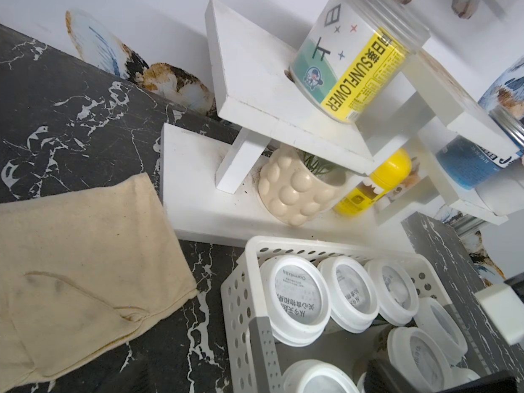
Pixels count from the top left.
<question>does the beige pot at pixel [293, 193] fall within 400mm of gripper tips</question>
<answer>yes</answer>
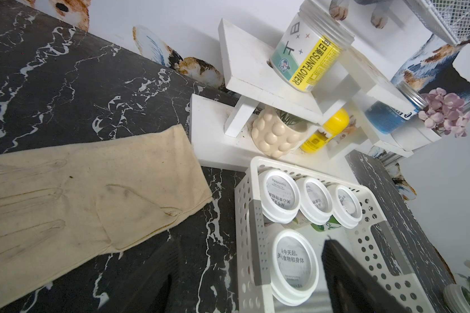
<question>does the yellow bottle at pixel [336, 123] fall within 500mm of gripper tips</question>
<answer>yes</answer>
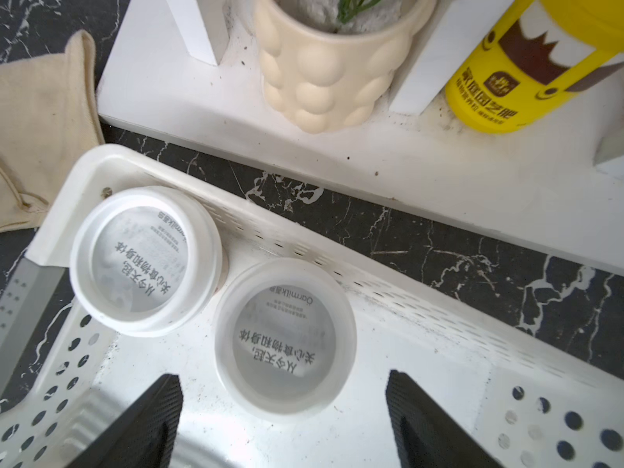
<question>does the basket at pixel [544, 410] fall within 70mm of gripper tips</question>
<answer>no</answer>
